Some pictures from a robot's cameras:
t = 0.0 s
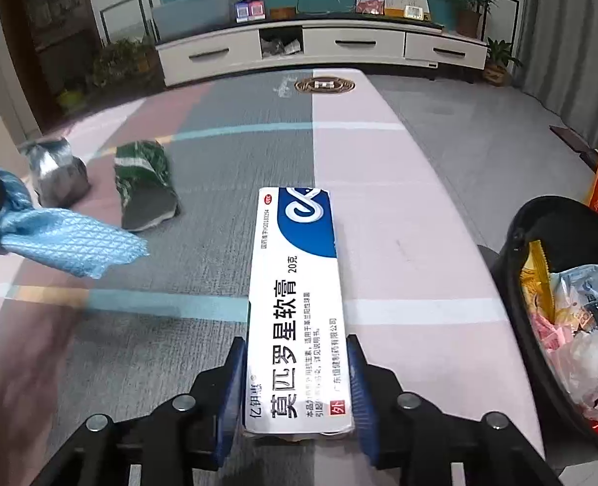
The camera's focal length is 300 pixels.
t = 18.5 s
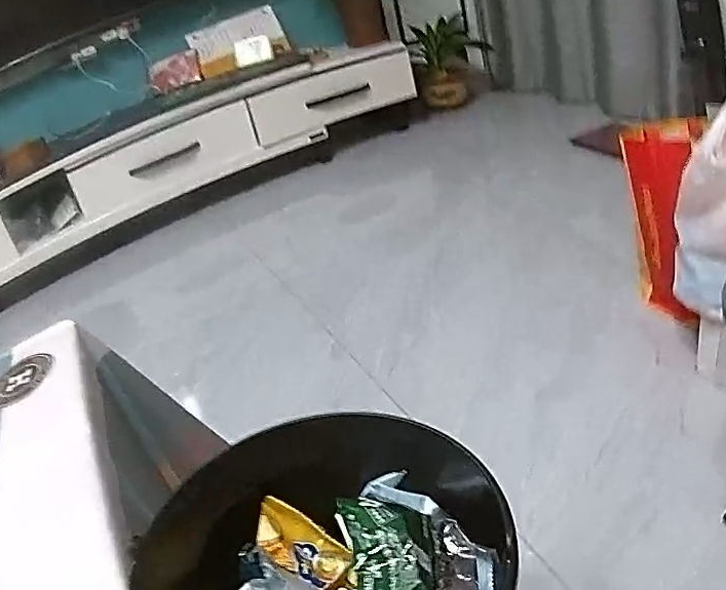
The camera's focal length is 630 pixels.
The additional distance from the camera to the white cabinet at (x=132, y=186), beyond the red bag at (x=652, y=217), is 0.867 meters.
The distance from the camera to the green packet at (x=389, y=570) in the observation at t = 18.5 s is 0.301 meters.
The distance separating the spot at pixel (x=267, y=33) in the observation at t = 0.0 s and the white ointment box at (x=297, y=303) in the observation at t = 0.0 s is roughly 1.816 meters.
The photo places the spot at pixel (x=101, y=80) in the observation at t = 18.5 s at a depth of 1.979 meters.
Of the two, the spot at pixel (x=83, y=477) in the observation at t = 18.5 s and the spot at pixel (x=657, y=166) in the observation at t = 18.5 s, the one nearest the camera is the spot at pixel (x=83, y=477) in the observation at t = 18.5 s.
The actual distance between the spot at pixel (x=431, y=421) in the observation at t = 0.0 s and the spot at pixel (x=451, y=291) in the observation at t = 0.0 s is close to 0.109 meters.
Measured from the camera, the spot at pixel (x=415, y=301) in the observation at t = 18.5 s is 1.326 meters away.
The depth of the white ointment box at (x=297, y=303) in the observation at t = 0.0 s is 0.124 meters.
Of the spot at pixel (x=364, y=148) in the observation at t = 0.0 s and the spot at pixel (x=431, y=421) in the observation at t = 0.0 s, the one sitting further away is the spot at pixel (x=364, y=148) in the observation at t = 0.0 s.
